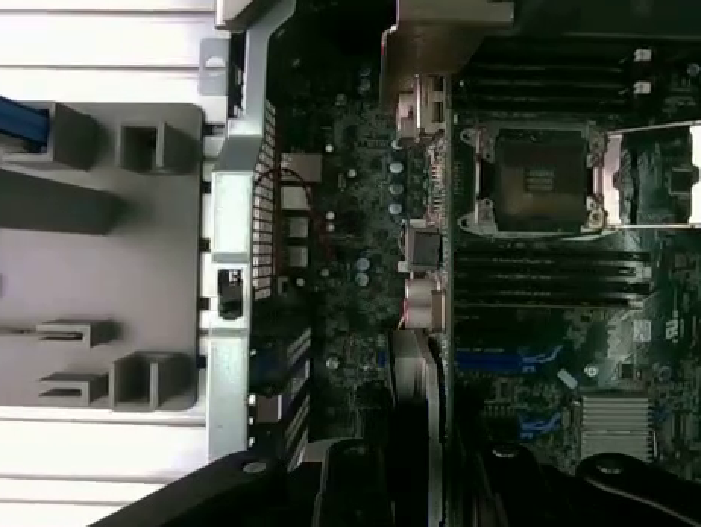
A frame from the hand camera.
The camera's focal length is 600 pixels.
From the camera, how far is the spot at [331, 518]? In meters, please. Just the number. 0.088
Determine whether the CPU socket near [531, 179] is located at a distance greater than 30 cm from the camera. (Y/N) Y
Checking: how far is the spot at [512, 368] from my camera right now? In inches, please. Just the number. 14.9
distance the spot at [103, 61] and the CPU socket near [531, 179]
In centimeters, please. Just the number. 30.5
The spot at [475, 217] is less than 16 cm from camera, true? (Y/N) N
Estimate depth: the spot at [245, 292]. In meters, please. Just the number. 0.242
